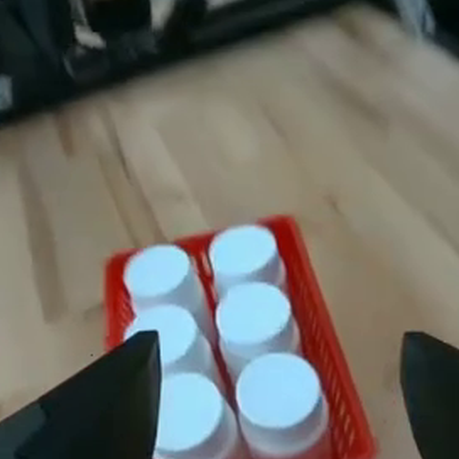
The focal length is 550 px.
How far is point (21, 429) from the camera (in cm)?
6.6
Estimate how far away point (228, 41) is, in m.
0.59
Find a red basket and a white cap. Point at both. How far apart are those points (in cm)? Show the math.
Red basket: at (353, 441), depth ≈ 23.8 cm
White cap: at (279, 388), depth ≈ 22.9 cm
Difference across the image ≈ 4.2 cm
Depth difference = 23.8 - 22.9 = 0.9 cm
Straight-line distance = sqrt(difference across the image^2 + depth difference^2) = sqrt(4.2^2 + 0.9^2) = 4.3 cm
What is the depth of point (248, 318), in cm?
25.6
